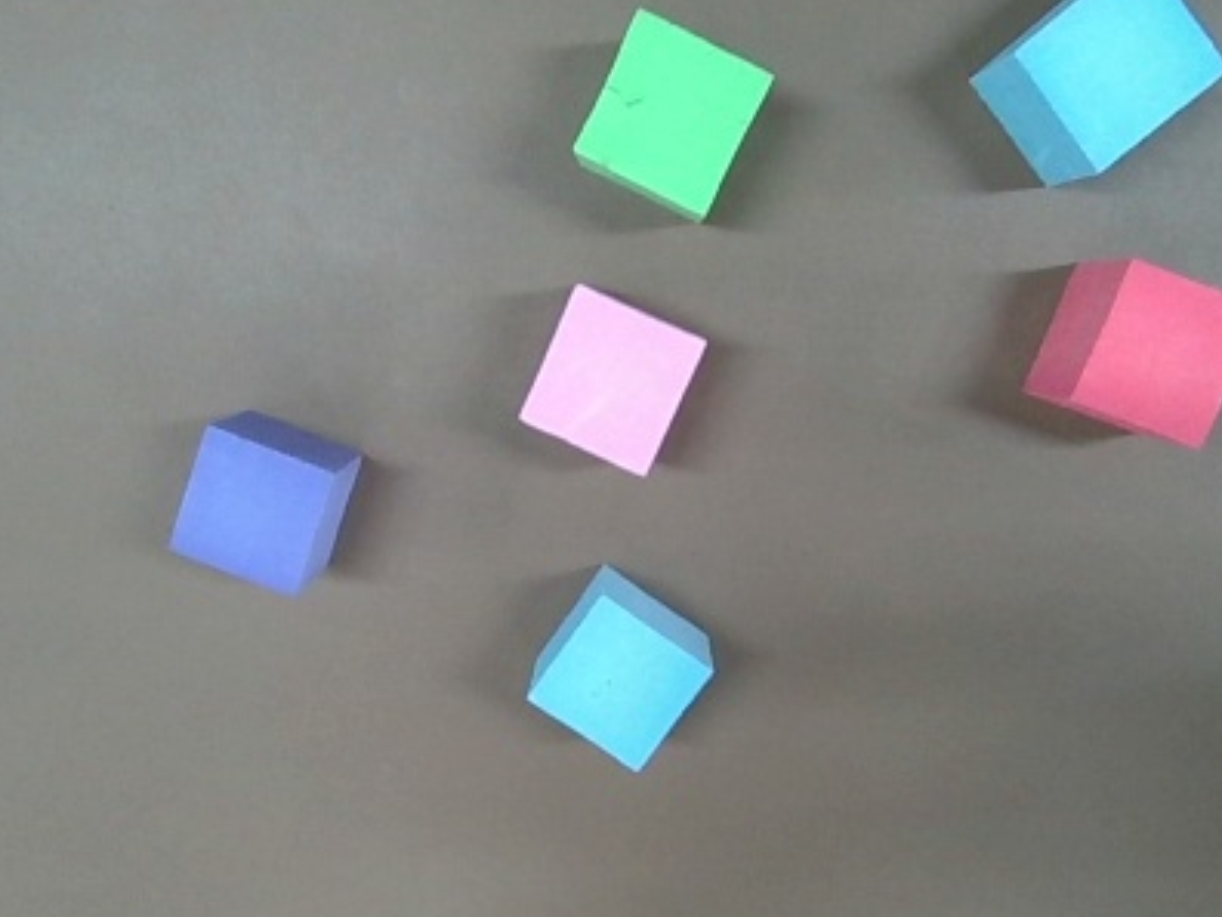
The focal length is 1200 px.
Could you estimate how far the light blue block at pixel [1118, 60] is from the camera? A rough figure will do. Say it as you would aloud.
forty-six centimetres
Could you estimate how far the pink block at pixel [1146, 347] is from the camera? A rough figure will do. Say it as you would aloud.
forty-nine centimetres
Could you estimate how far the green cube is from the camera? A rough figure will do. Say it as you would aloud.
forty-seven centimetres
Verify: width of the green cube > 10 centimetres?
nope
